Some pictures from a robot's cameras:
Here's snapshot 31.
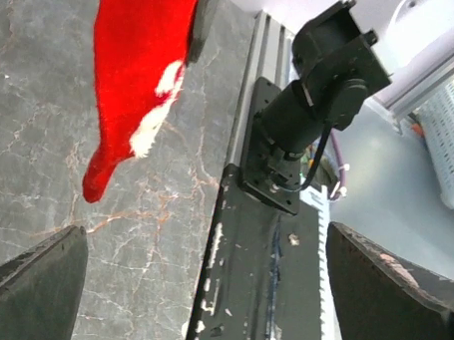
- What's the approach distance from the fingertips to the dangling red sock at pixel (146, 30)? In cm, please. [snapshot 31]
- 3.7 centimetres in the pointing direction.
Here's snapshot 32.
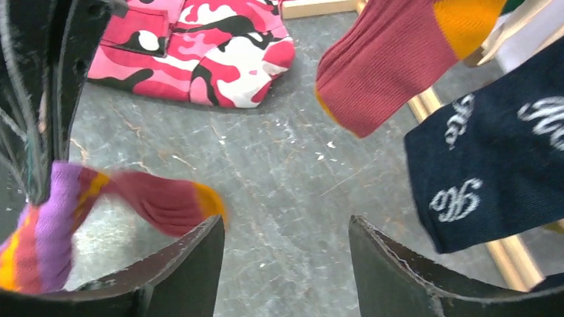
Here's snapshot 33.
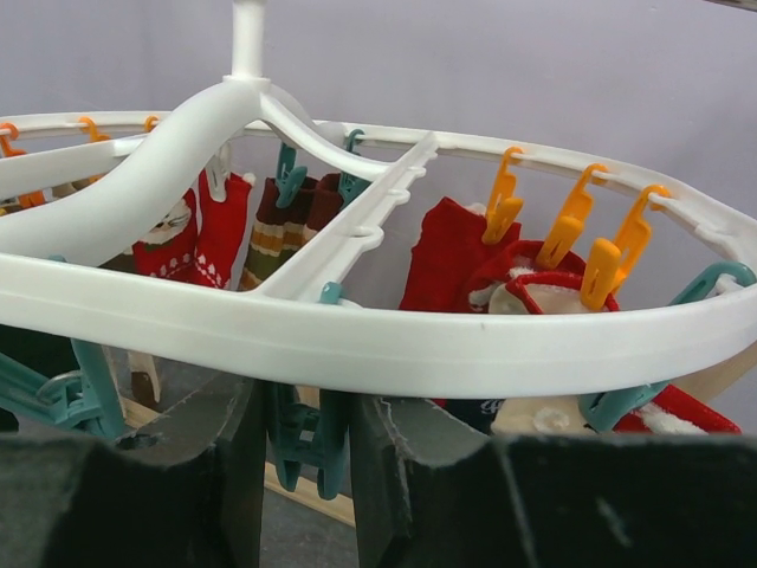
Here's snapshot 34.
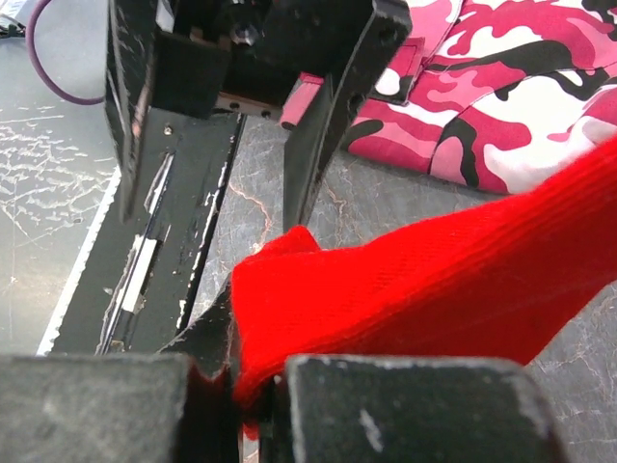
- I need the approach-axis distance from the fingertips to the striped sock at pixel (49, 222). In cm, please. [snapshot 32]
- 1.7 centimetres.
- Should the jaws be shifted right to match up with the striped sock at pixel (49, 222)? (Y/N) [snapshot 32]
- N
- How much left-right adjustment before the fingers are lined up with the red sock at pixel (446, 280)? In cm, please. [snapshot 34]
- Maybe 3.3 centimetres to the right.
